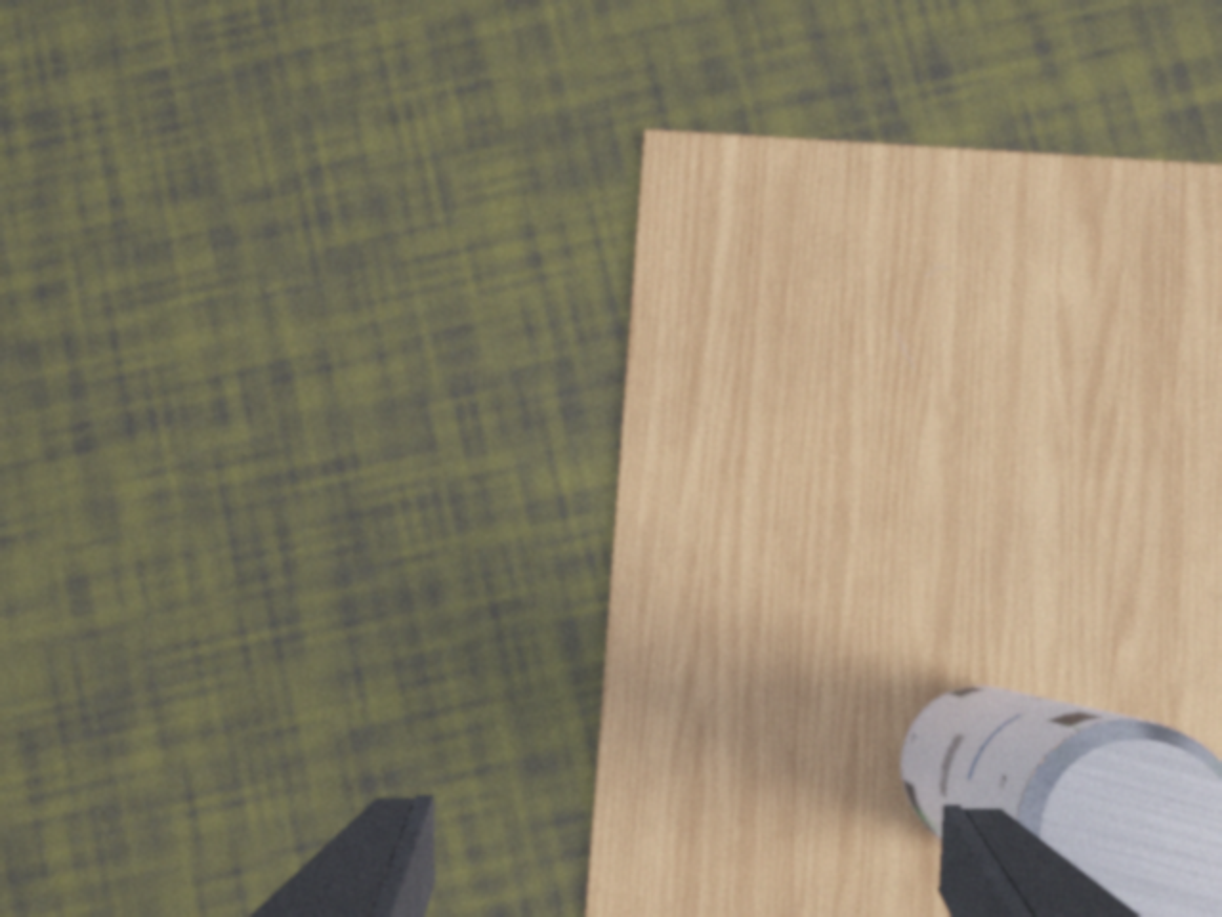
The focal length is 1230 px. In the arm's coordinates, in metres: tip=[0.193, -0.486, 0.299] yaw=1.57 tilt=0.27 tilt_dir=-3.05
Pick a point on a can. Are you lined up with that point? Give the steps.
Can: pixel (1079, 789)
Where the gripper would land: (662, 701)
Error right in the image ≈ 0.091 m
Error up in the image ≈ -0.009 m
Image right, in the arm's axes = (cos(yaw), sin(yaw)) = (cos(1.57), sin(1.57)) = (0.001, 1.000)
Image up, in the arm's axes = (-sin(yaw), cos(yaw)) = (-1.000, 0.001)
Move = error right × image right + error up × image up = 0.091 × (0.001, 1.000) + (-0.009) × (-1.000, 0.001) = (0.009, 0.091) m
Target = tip + move = (0.193, -0.486) + (0.009, 0.091) = (0.202, -0.395) m
Distance to move = √(0.009² + 0.091²) = 0.091 m
Lined up (within 0.02 m)? 0.091 ≥ 0.02, so no
